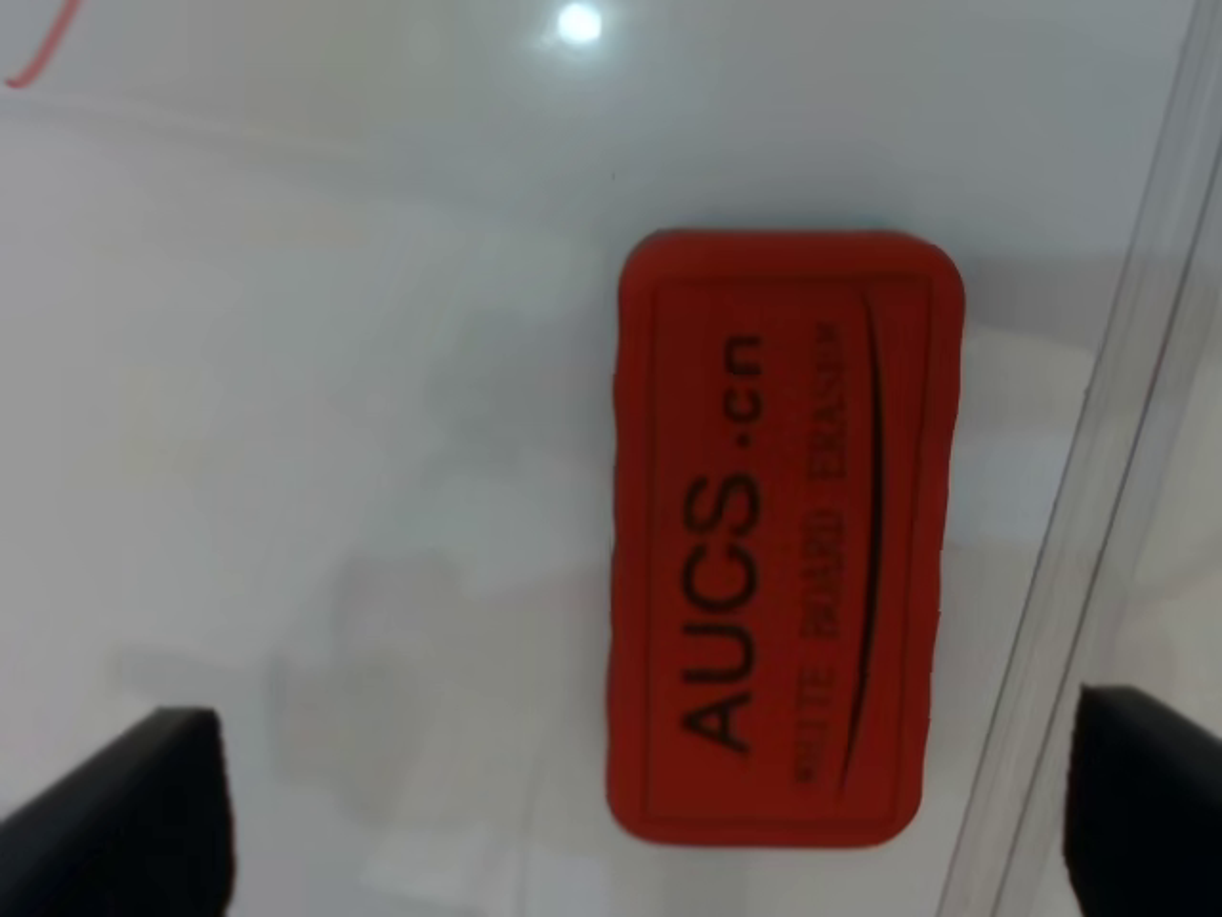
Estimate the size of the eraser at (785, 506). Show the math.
Real size ≈ 11.1 cm
Endpoints: (777, 844), (792, 233)
Size in pixels = √((792 - 777)² + (844 - 233)²) = 611 px
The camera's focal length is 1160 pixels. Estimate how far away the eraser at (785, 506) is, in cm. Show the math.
Depth = focal length · real size / size in pixels = 1160 · 11.1 / 611 = 21.1 cm
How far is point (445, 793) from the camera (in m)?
0.243
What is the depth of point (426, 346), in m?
0.219
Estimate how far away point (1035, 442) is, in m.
0.222
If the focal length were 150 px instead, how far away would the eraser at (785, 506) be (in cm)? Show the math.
Depth = focal length · real size / size in pixels = 150 · 11.1 / 611 = 2.7 cm
